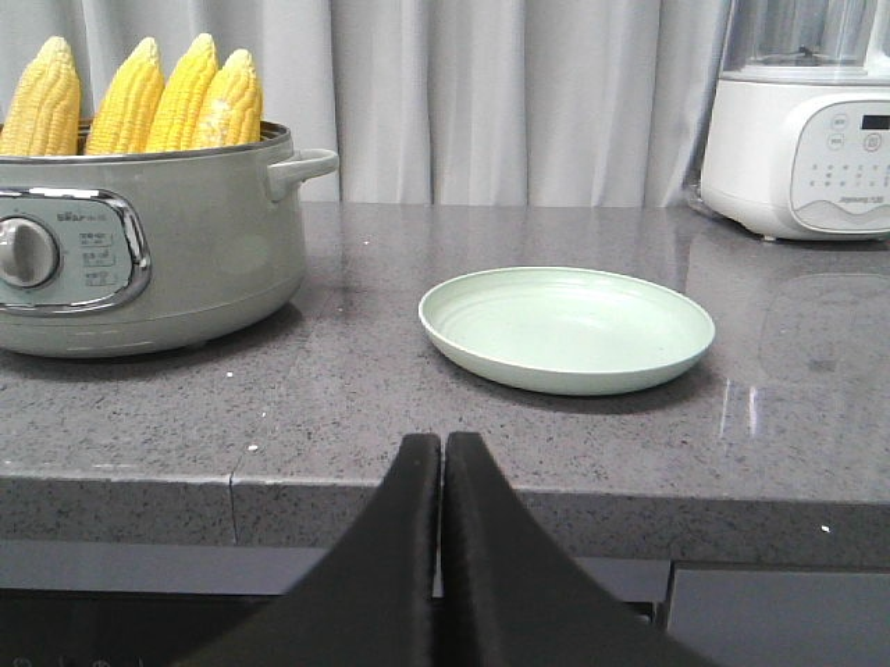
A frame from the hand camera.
Must the end effector translate rightward to align with the green plate?

yep

How far forward is the green plate, measured from the fingertips along where the gripper points? No need to be exact.

about 361mm

Which way is the pot from the fingertips, left or right, and how far? No need to be exact.

170mm to the left

Approach-axis distance from fingertips to the pot, please. No need to be exact.

about 298mm

